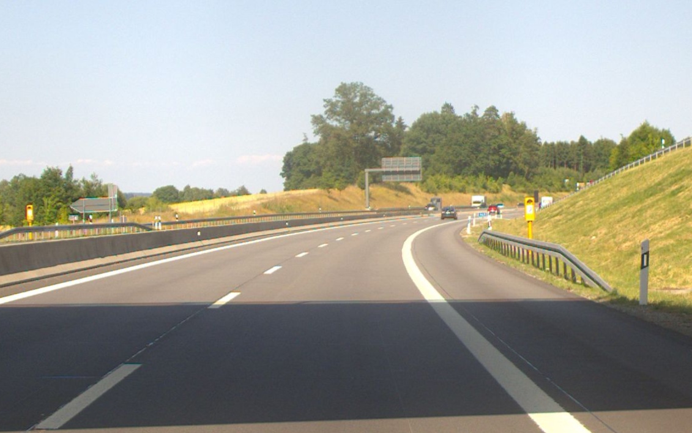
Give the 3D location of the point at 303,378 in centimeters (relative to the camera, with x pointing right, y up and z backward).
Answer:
(-38, -146, -1907)

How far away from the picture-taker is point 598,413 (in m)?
16.0

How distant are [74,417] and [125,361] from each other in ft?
18.2

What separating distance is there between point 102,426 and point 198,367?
5.45 meters

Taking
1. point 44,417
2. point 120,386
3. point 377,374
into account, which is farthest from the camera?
point 377,374

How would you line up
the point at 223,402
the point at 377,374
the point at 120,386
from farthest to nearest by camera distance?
the point at 377,374
the point at 120,386
the point at 223,402

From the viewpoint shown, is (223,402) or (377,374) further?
(377,374)

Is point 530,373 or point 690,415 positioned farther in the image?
point 530,373

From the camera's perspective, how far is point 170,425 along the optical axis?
14804 millimetres

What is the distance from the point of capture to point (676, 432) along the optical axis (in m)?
14.7

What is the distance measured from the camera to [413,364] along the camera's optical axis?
20609mm

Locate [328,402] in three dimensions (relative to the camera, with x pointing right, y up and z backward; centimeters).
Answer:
(-14, -147, -1666)

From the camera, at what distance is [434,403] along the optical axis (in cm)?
1663

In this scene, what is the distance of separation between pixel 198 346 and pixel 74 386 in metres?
5.43

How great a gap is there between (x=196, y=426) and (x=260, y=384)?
3.69 m

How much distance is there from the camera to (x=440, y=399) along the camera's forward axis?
1713 centimetres

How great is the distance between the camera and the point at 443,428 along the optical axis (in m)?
14.8

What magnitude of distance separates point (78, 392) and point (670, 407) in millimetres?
4795

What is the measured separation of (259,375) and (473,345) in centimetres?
509

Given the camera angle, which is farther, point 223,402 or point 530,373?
point 530,373

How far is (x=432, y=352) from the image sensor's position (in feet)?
73.9

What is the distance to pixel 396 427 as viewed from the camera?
14708 millimetres

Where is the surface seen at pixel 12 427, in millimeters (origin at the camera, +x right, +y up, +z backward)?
(-2315, -1457, -14540)
